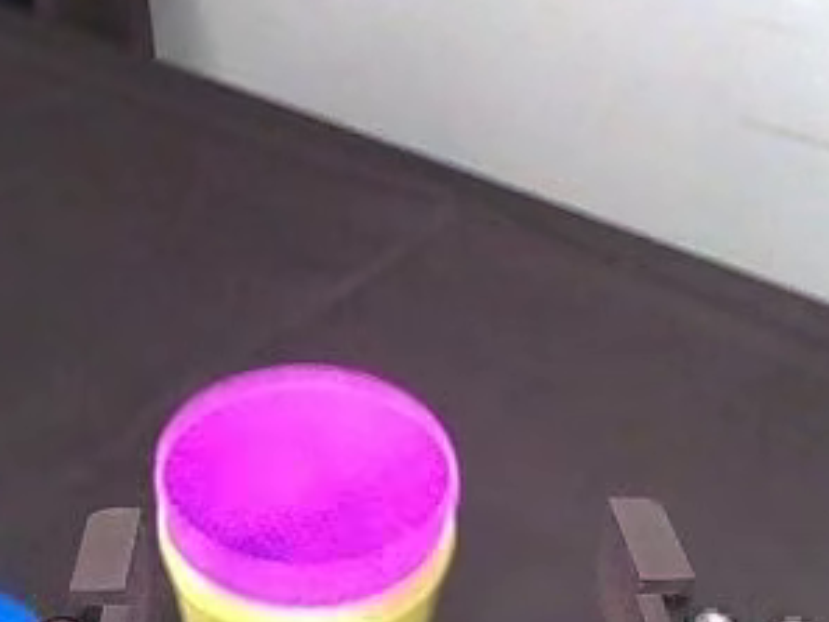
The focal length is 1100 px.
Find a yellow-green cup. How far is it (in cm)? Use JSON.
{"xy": [308, 478], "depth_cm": 25.3}
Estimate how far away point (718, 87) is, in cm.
72.2
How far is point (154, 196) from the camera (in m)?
0.53
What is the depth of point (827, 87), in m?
0.67
